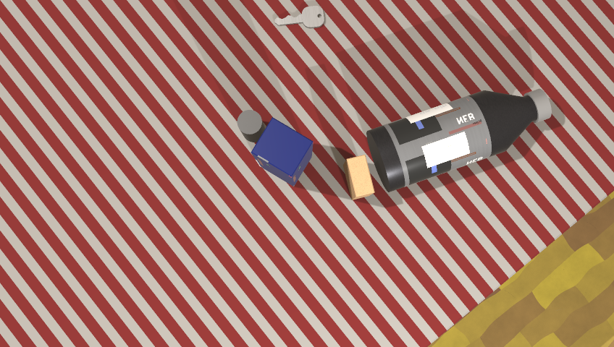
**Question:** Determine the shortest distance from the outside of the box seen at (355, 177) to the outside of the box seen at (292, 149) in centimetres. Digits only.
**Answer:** 3.2

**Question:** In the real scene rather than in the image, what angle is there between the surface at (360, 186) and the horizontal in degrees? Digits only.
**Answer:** 0

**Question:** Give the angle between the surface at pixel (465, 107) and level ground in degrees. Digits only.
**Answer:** 38

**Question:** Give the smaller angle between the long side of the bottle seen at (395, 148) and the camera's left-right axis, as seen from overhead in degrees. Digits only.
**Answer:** 19

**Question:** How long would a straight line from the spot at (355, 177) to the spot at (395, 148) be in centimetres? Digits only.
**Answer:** 4.4

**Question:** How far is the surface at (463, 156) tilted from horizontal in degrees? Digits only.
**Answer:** 49

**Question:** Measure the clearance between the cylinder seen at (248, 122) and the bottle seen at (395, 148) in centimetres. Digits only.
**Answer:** 9.8

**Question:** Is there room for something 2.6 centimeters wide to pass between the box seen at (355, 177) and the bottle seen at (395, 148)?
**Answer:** nope

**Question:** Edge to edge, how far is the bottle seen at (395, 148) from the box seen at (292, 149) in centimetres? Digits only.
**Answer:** 5.6

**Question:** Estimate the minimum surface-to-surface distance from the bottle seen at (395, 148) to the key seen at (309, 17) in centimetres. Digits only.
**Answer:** 12.2

